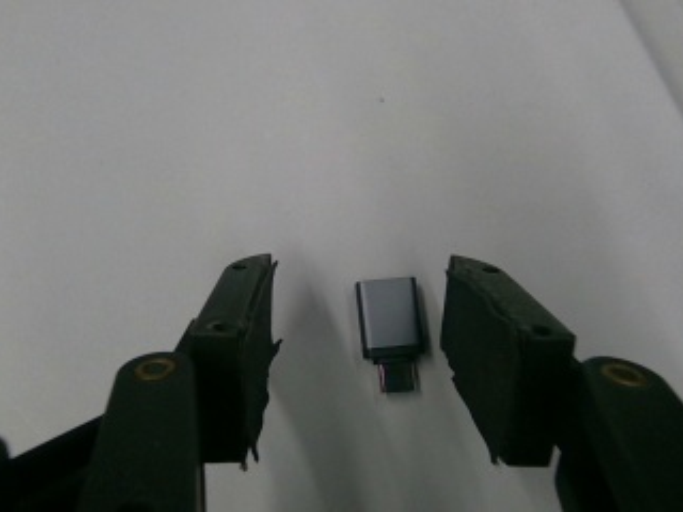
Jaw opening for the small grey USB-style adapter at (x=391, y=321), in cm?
Somewhere near 1.4 cm.
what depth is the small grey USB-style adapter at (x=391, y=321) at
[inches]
It's 4.3 in away.
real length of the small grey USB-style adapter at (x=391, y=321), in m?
Maybe 0.026 m.
